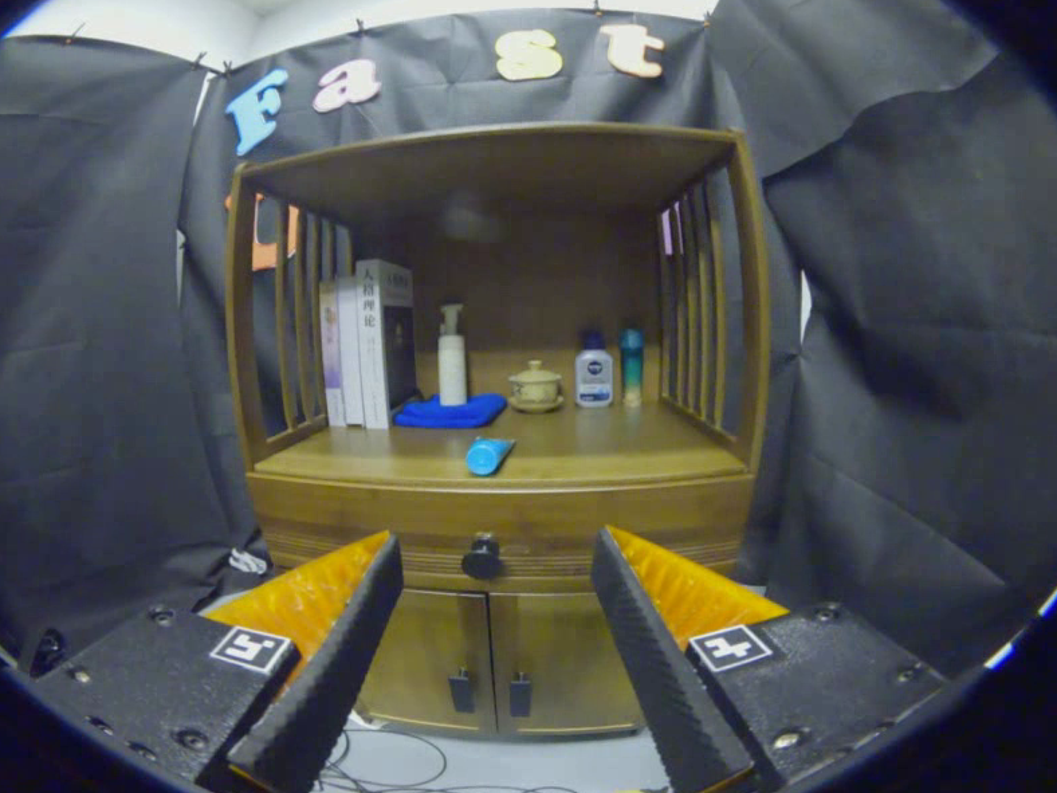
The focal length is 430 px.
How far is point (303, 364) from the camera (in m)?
0.559
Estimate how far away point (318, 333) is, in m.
0.592
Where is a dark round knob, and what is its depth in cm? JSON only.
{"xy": [480, 564], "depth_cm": 37.3}
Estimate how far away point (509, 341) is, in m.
0.729
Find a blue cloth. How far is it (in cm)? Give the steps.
Location: (420, 416)
Opposite edges: (394, 416), (504, 408)
Span in the image = √((504 − 394)² + (416 − 408)²) = 110 px
Real span ≈ 16.3 cm
Depth = focal length × real span ÷ span in the image = 430 × 16.3 ÷ 110 = 63.7 cm
